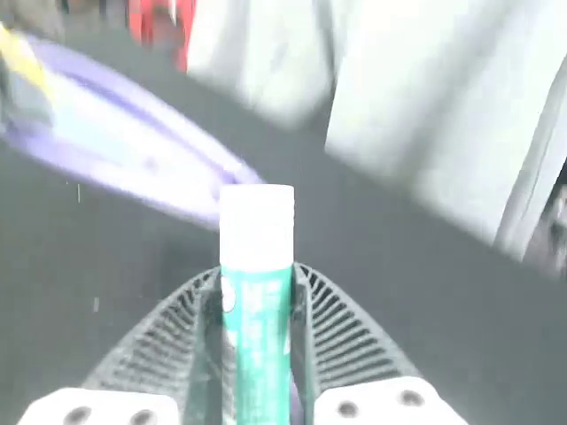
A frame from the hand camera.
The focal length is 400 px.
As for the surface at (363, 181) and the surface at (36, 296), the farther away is the surface at (363, 181).
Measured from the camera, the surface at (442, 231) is 16.2 in away.
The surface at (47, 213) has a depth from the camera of 15.0 in.
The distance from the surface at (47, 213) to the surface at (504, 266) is 17.3 in.
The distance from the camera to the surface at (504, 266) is 15.3 in.
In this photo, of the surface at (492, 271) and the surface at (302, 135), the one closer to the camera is the surface at (492, 271).
